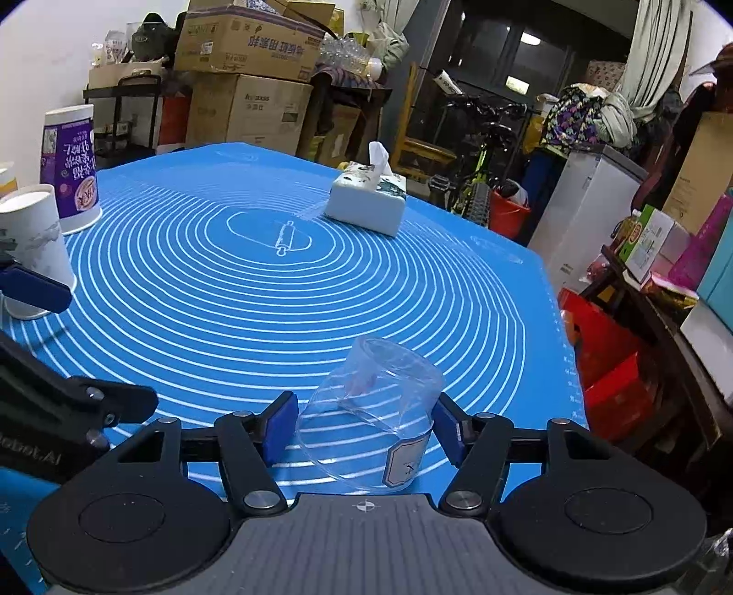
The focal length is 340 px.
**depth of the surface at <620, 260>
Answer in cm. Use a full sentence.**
The estimated depth of the surface at <620, 260> from the camera is 84.0 centimetres.

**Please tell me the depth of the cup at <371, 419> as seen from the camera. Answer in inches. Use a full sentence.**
In this image, the depth of the cup at <371, 419> is roughly 4.7 inches.

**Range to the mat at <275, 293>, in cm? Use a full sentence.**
The camera is separated from the mat at <275, 293> by 24.9 centimetres.

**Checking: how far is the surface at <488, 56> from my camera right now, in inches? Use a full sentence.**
From the lens, the surface at <488, 56> is about 87.1 inches away.

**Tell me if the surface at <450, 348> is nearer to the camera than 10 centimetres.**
No.

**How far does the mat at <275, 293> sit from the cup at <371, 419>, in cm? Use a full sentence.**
The Euclidean distance from the cup at <371, 419> to the mat at <275, 293> measures 15.7 centimetres.

